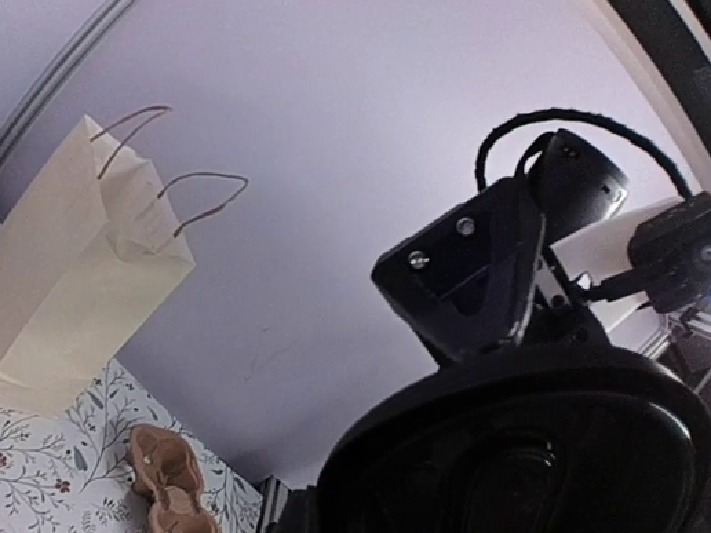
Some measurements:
If you measured straight from the spot at (x=336, y=13) to the spot at (x=651, y=530) with a ruler, what would you get, in millimetres? 705 mm.
the depth at the spot at (x=200, y=21), in millimetres? 619 mm.
From where this photo was taken, how far away is the spot at (x=651, y=530), in millimetres? 80 mm.
Could you estimate how far the spot at (x=336, y=13) is from the camera, in millimetres? 627 mm.
camera to the spot at (x=403, y=466) distance pls
Measure in millimetres. 82 mm.
Need to know how much deeper the spot at (x=291, y=259) is than the spot at (x=679, y=417). Measure in millimetres. 616 mm.
Depth to the spot at (x=675, y=488), please. Measure in millimetres. 75 mm.
